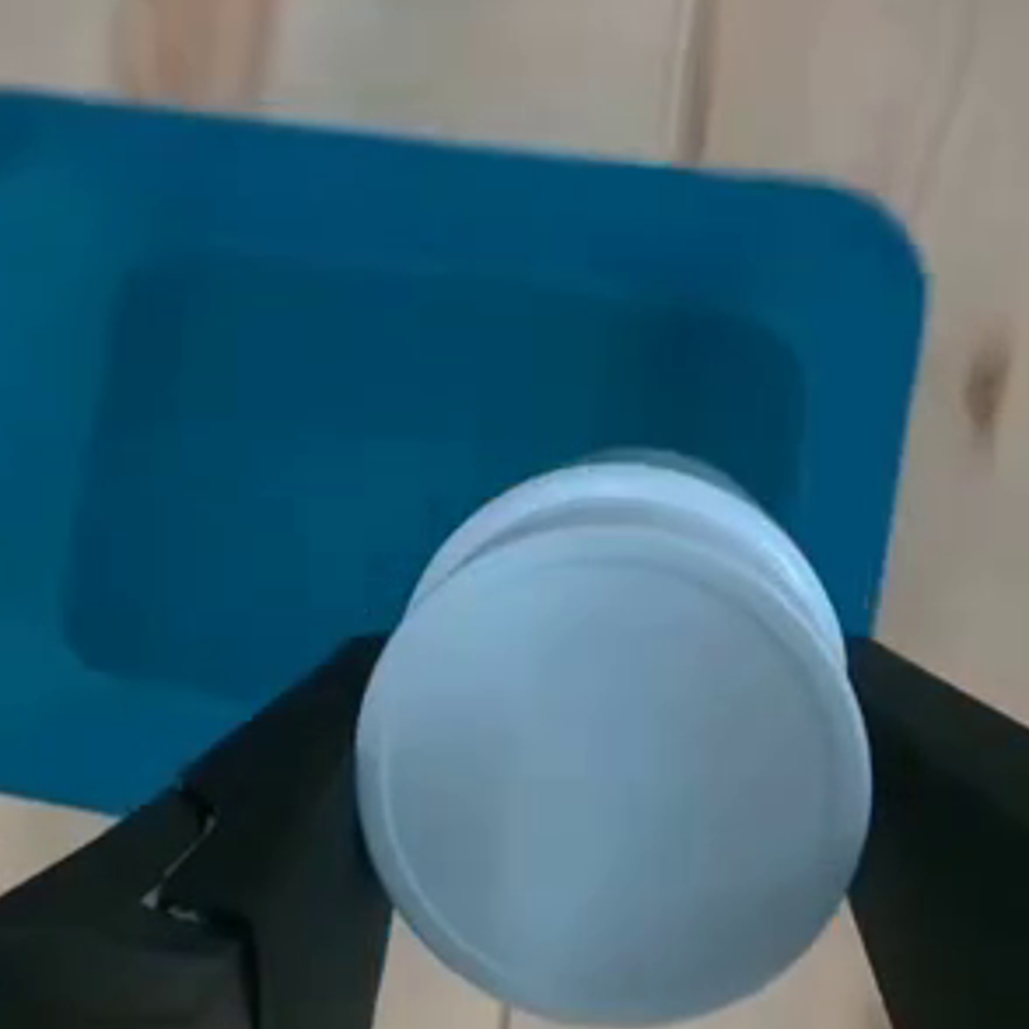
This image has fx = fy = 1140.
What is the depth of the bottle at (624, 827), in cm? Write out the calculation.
Real size ≈ 4.2 cm
Opposite edges: (543, 474), (670, 1023)
Size in pixels = sqrt((670 - 543)^2 + (1023 - 474)^2) = 563 px
Depth = focal length * real size / size in pixels = 1140 * 4.2 / 563 = 8.5 cm
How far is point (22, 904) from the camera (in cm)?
6.0
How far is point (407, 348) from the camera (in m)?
0.263
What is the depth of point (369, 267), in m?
0.264
